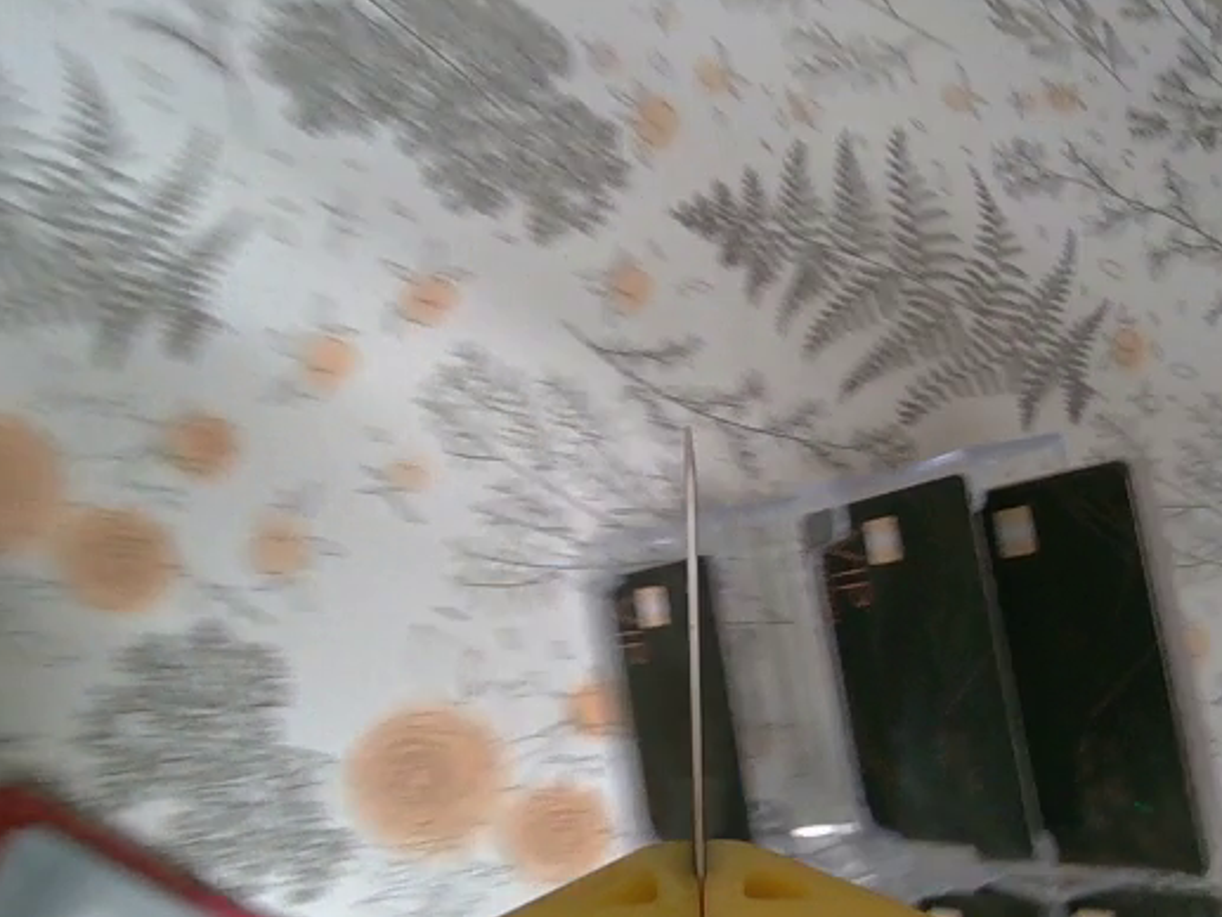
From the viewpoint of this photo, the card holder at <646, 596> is 0.259 m away.
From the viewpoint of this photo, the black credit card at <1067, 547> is 0.201 m away.
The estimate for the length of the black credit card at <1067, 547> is 0.084 m.
